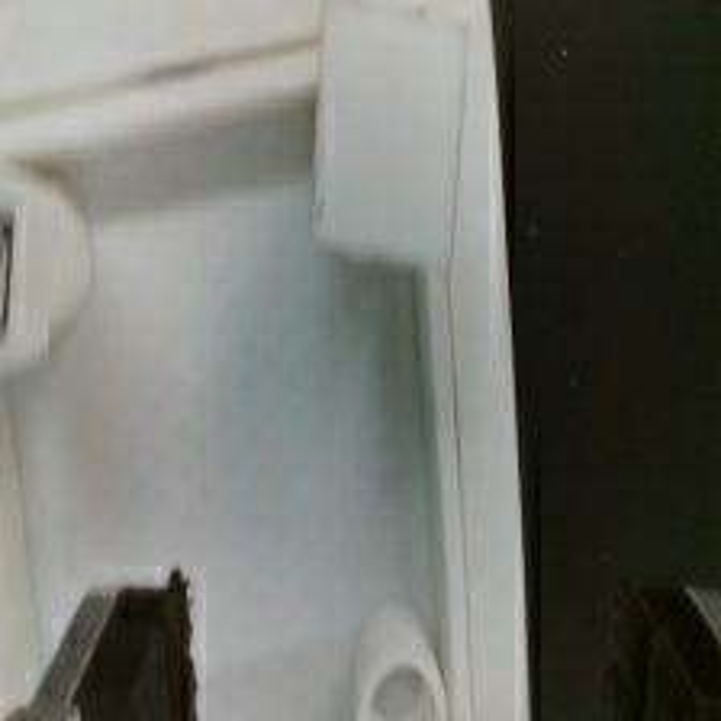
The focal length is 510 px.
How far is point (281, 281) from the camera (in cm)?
19.2
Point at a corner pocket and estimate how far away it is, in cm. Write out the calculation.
Position in the image: (394, 671)
Edge pixels: (355, 663), (436, 663)
Size in the image = 436 - 355 = 81 px
True size ≈ 3.1 cm
Depth = focal length * true size / size in the image = 510 * 3.1 / 81 = 19.5 cm
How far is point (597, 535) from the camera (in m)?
0.214
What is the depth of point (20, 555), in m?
0.187
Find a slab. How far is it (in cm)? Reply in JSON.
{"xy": [226, 420], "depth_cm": 19.4}
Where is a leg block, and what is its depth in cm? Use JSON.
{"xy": [403, 130], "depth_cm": 11.0}
